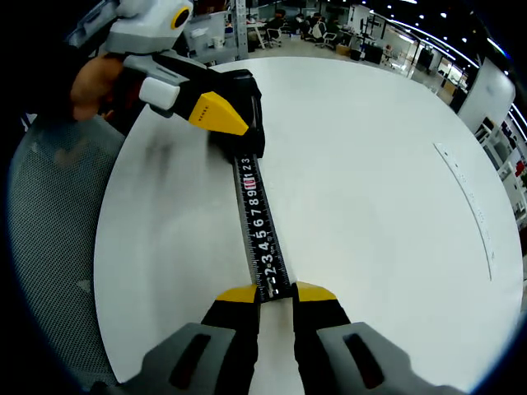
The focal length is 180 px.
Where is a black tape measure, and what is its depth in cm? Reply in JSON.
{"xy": [264, 254], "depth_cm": 12.4}
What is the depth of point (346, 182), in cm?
17.1
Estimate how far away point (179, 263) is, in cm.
13.3
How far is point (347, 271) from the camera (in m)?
0.129
